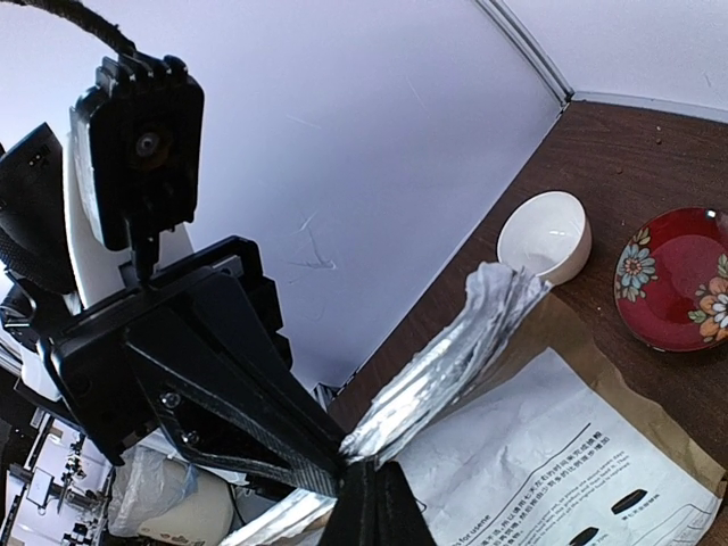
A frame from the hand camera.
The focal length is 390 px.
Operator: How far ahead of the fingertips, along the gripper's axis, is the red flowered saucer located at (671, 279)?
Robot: Looks like 0.21 m.
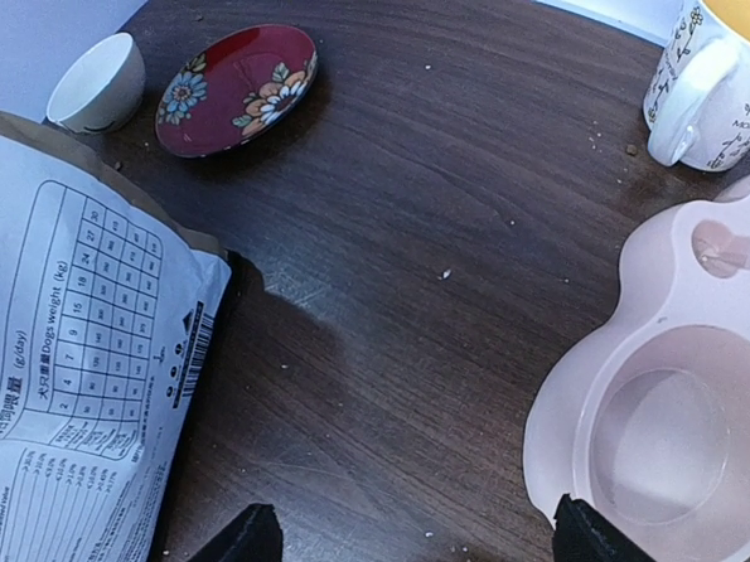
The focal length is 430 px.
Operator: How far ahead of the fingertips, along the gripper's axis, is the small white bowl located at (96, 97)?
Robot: Looks like 0.27 m.
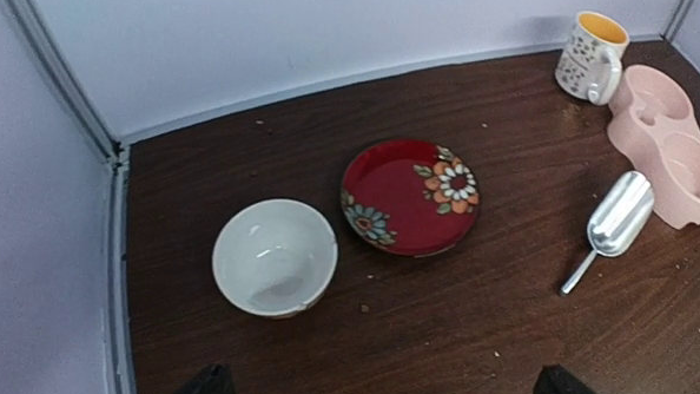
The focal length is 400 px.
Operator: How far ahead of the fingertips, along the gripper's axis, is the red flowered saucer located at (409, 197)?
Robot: Looks like 0.35 m.
